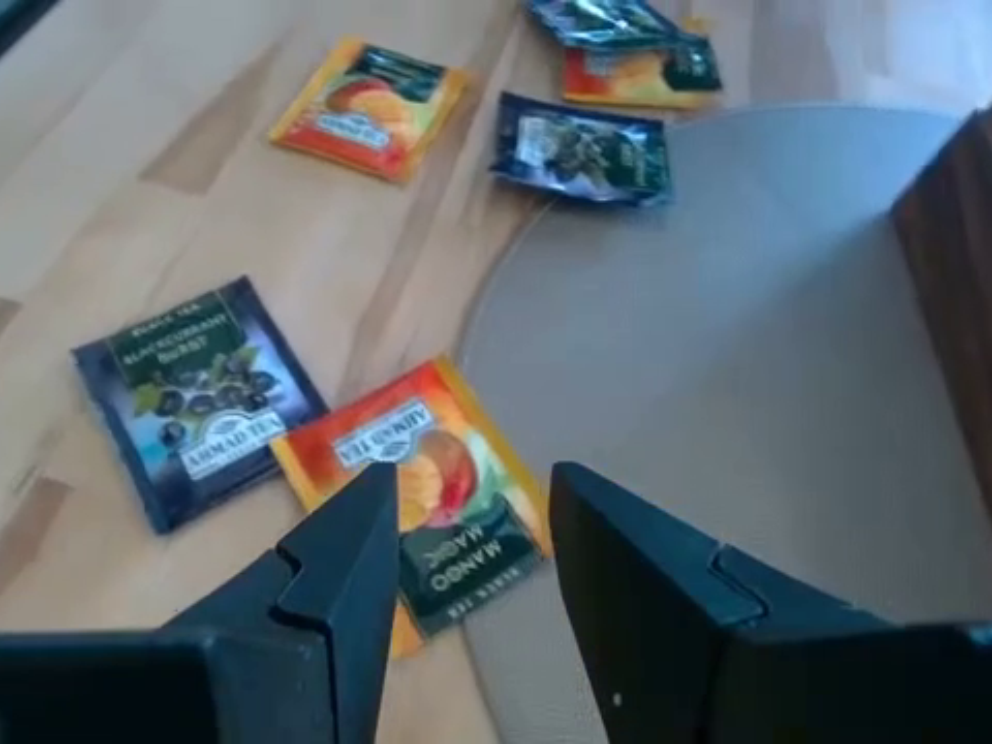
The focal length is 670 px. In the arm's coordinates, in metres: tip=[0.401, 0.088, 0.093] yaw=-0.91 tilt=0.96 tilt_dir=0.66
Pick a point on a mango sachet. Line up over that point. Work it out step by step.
Mango sachet: pixel (414, 507)
Going straight down, the gripper lands at: (459, 633)
Gap right in the image: about -0.013 m
Gap up in the image: about 0.035 m
Image right, in the arm's axes = (cos(yaw), sin(yaw)) = (cos(-0.91), sin(-0.91)) = (0.614, -0.790)
Image up, in the arm's axes = (-sin(yaw), cos(yaw)) = (0.790, 0.614)
Move = gap right * image right + gap up * image up = -0.013 * (0.614, -0.790) + 0.035 * (0.790, 0.614) = (0.020, 0.032) m
New position = tip + move = (0.401, 0.088) + (0.020, 0.032) = (0.421, 0.120) m
Distance to move = sqrt(0.020^2 + 0.032^2) = 0.038 m
Lined up already (within 0.02 m)? 0.038 >= 0.02, so no
